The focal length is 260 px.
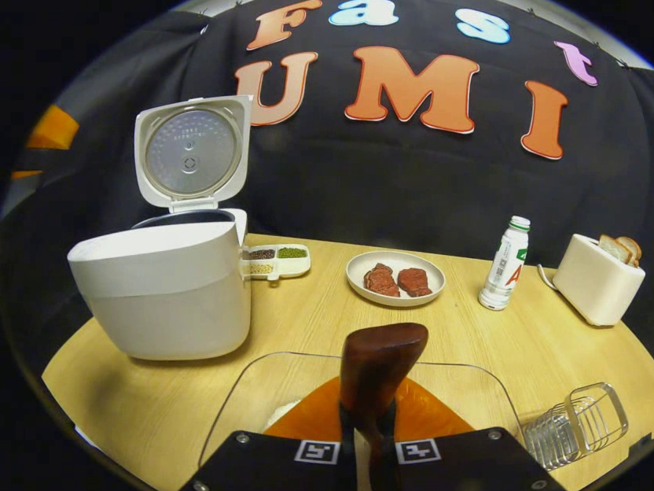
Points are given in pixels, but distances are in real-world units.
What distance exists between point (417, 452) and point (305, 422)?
49 mm

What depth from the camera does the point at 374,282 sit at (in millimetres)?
494

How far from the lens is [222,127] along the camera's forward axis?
39.4cm

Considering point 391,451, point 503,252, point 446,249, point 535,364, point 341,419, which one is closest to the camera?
point 391,451

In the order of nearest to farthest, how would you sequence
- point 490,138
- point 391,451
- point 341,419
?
point 391,451 → point 341,419 → point 490,138

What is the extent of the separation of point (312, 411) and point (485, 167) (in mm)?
740

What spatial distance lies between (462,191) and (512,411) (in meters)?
0.624

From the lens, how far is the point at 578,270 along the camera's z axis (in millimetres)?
360

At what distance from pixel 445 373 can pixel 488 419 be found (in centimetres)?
9.9

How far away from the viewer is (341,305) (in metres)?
0.440

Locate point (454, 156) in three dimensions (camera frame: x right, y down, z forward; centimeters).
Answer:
(34.0, -28.6, 59.3)

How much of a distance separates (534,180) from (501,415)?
70.7cm

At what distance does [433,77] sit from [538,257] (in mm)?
718

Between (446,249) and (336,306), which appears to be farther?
(446,249)

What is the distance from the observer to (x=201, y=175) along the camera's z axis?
450 millimetres

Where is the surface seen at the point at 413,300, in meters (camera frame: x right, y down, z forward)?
(0.151, 0.110, 0.412)

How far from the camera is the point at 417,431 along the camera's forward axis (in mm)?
67

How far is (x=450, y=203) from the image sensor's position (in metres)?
0.647

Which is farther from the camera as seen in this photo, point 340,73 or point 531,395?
point 340,73

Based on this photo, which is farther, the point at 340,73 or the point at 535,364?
the point at 340,73

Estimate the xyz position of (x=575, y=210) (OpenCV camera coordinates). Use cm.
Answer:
(78.1, -15.4, 50.3)

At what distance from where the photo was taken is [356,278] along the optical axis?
518 millimetres

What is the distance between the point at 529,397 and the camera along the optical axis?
0.187m
